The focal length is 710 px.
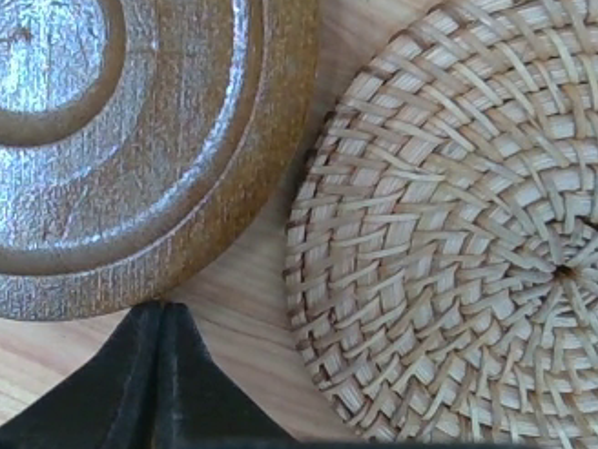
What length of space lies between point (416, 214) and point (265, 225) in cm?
2.9

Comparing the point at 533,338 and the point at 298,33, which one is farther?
the point at 533,338

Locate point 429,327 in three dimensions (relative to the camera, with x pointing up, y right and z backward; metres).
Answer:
(-0.020, 0.025, -0.145)

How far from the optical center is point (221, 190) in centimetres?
13.0

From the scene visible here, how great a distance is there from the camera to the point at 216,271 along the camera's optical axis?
0.480ft

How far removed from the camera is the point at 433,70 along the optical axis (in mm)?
130

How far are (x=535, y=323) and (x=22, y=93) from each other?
10.8 centimetres

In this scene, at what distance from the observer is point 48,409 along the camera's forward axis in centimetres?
8.4

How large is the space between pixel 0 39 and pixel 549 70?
0.322ft

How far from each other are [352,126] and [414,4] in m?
0.024

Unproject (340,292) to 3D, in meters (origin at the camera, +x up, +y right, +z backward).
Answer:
(-0.013, 0.008, -0.142)

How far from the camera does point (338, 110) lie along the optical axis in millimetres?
132

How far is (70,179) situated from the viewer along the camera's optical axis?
0.426ft

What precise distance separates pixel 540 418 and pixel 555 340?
0.017m

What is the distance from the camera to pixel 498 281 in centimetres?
14.3

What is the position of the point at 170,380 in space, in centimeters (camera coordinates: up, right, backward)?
(-2.2, -1.8, -9.7)

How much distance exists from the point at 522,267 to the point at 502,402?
29 millimetres

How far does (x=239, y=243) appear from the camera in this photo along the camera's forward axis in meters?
0.144

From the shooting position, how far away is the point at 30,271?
0.440ft

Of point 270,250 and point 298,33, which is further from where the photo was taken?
point 270,250
